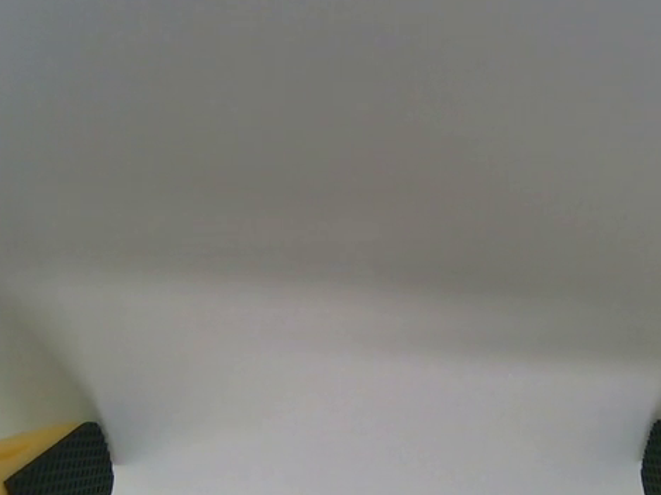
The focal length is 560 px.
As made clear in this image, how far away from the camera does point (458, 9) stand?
0.204 feet

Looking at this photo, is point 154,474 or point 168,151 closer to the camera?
point 168,151

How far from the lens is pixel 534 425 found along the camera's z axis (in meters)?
0.09

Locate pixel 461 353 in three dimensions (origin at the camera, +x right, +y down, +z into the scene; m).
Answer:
(0.020, 0.016, 0.085)

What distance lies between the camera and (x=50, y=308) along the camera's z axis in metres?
0.09

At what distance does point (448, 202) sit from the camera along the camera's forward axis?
73 millimetres

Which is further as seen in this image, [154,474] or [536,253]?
[154,474]

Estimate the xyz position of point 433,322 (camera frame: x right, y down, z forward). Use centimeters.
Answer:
(1.5, 1.1, 8.2)

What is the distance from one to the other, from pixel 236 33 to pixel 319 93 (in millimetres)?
12

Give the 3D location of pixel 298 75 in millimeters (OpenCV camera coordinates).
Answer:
(-4, -21, 67)

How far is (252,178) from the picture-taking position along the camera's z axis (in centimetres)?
7.3

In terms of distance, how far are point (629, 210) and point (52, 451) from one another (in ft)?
0.29

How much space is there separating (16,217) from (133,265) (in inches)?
0.65

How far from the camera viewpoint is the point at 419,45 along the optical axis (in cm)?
6.4

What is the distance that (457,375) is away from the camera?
8.7cm

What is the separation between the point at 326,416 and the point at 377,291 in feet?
0.09

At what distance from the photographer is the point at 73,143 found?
0.07 m

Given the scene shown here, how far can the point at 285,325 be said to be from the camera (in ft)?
0.28

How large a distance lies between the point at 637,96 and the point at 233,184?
0.05m
